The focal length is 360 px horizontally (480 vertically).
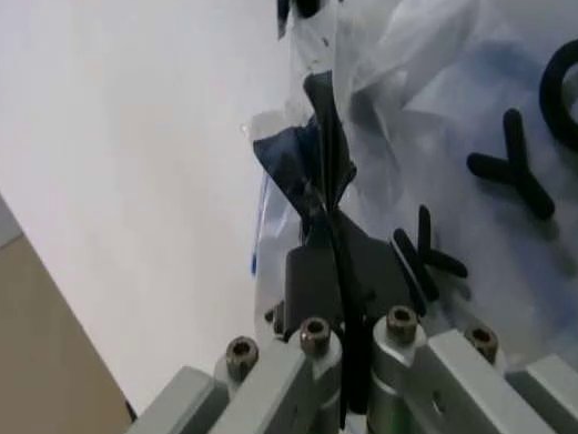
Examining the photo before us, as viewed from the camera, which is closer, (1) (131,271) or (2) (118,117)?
(2) (118,117)

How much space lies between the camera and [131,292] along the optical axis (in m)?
0.56

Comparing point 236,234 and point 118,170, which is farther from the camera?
point 118,170

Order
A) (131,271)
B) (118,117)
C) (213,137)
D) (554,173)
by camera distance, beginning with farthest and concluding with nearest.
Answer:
(131,271) → (118,117) → (213,137) → (554,173)

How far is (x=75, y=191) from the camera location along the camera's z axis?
1.816 feet

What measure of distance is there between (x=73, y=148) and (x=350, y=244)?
51.7cm

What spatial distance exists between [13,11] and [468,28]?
0.56 m

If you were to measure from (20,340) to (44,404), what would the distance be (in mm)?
256

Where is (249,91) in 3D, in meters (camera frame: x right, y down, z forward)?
(-0.035, -0.081, 0.312)

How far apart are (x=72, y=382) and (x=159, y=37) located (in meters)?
1.81

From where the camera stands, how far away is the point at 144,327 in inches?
22.81

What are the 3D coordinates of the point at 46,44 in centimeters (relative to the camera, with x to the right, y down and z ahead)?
(-31.4, -16.6, 46.8)

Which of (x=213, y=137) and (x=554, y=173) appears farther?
(x=213, y=137)

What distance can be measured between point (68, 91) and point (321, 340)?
50.8 cm

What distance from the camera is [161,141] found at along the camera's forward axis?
0.40 m

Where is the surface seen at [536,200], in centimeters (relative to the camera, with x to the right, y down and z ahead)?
(12.3, -0.6, 17.7)

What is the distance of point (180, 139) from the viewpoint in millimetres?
383

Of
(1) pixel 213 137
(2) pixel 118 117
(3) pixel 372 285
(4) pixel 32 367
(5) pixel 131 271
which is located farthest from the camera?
(4) pixel 32 367

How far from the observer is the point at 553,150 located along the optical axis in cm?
17.1

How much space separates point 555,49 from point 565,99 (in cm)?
1.8

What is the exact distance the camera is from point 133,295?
563 millimetres

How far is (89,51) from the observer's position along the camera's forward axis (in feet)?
1.38

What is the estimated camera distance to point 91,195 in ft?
1.74
